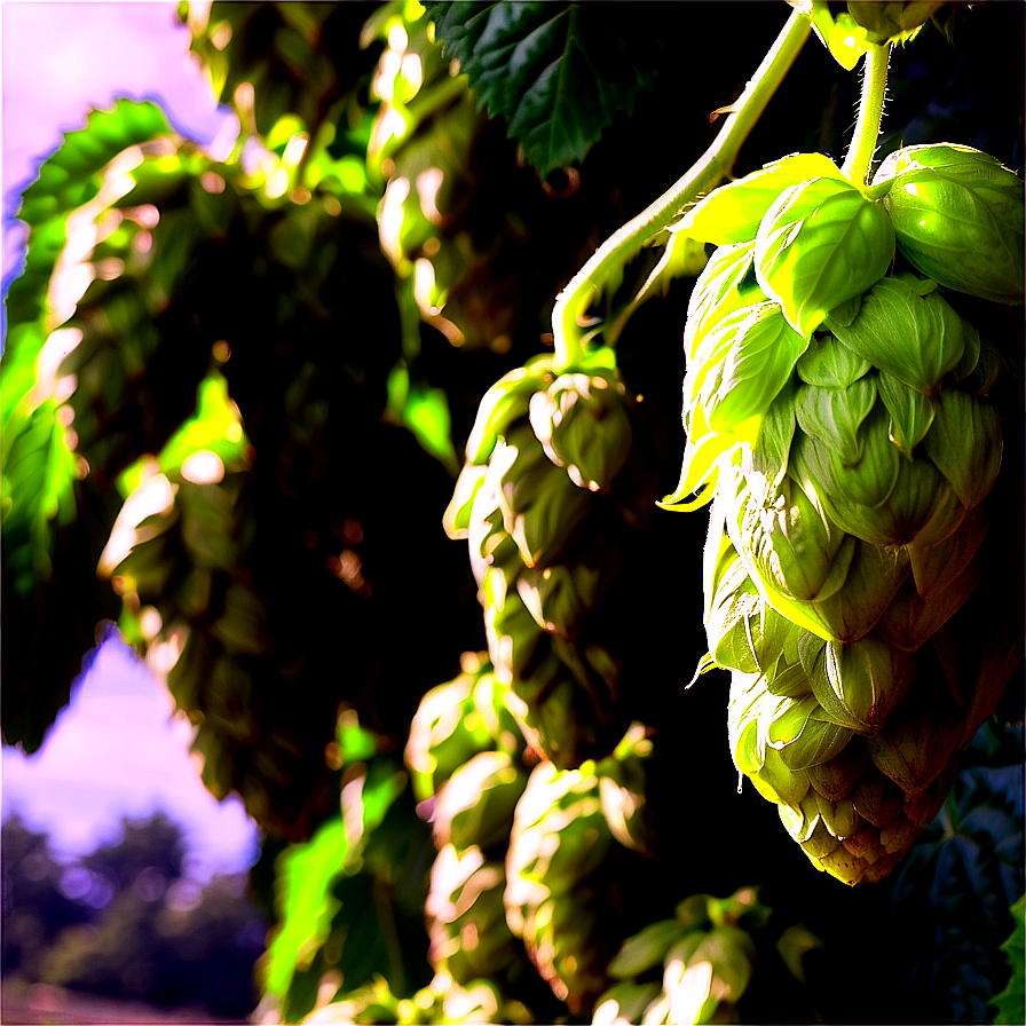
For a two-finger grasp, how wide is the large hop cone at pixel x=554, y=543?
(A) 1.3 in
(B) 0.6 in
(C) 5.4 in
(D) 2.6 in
B
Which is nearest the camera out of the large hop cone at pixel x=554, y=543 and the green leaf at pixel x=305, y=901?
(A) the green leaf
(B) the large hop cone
B
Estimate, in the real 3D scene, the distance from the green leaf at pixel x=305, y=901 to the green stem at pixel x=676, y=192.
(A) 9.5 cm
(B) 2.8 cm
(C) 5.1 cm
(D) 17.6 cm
D
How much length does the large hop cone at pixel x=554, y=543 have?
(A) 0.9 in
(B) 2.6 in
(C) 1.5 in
C
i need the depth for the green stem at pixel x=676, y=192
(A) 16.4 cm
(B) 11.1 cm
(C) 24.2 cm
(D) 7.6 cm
A
